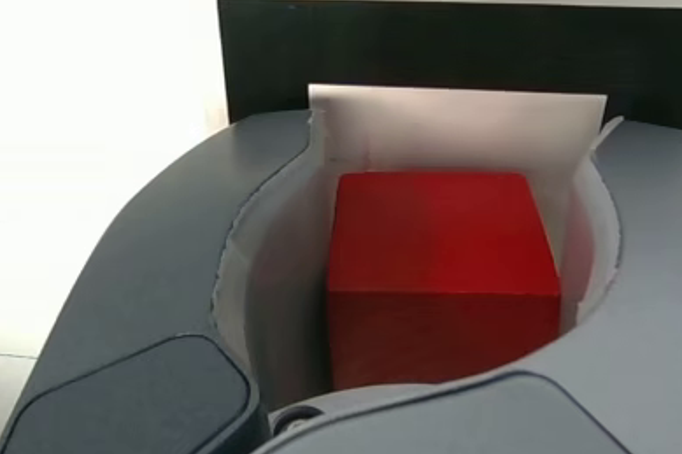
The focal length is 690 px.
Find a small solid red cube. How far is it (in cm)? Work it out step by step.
Location: (440, 279)
Edge pixels: (326, 282), (553, 266)
Size in pixels = √((553 - 326)² + (282 - 266)²) = 228 px
Physical size ≈ 3.9 cm
Depth = focal length × physical size / size in pixels = 690 × 3.9 / 228 = 11.8 cm
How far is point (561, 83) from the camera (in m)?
0.138
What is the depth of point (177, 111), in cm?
15.3
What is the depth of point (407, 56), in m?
0.139
